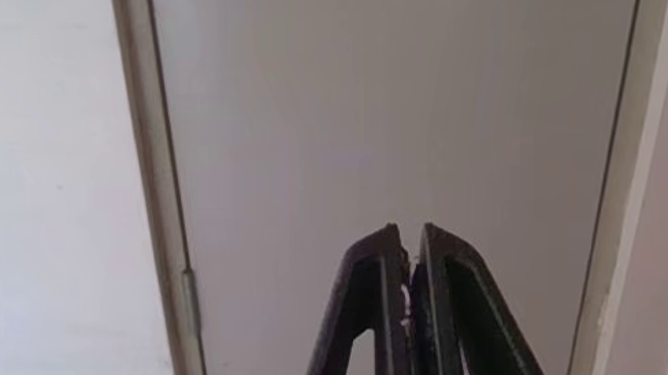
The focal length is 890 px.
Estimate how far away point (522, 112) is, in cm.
101.6
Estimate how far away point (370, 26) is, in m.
0.957
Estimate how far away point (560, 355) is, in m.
1.239
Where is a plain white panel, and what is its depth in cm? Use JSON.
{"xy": [399, 65], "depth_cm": 98.5}
